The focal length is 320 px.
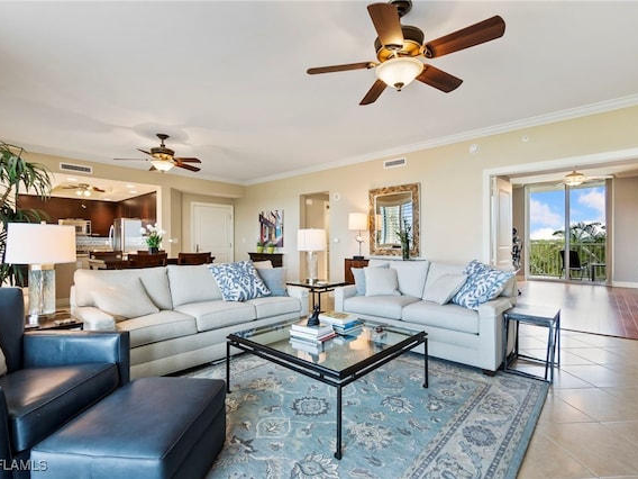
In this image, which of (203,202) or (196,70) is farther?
(203,202)

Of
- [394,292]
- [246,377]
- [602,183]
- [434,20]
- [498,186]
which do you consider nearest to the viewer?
[434,20]

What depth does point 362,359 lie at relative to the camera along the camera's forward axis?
1.99 m

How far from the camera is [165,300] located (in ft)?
10.8

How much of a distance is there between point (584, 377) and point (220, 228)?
7877 millimetres

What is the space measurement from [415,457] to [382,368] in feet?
3.83

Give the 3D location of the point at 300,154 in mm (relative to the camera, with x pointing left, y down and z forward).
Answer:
(324, -1522, 5799)

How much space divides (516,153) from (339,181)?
306cm

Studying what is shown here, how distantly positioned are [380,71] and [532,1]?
1.04m

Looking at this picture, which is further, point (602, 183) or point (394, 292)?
point (602, 183)

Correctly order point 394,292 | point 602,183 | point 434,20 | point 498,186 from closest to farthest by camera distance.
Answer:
point 434,20, point 394,292, point 498,186, point 602,183

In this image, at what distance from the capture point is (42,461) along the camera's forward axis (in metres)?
1.27

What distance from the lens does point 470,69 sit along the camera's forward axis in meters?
2.86

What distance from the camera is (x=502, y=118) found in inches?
158

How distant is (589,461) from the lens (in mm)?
1677

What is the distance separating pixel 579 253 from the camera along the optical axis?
806cm

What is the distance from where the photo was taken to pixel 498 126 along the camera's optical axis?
426 centimetres

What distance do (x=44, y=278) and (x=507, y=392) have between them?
11.8 ft

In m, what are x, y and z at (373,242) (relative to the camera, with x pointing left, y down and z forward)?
(-0.99, 0.05, 5.78)

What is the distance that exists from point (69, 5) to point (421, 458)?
3.47 m

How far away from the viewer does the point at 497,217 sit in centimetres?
460

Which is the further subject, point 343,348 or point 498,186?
point 498,186

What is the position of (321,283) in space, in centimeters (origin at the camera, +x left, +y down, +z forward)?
(-4, 61, 445)
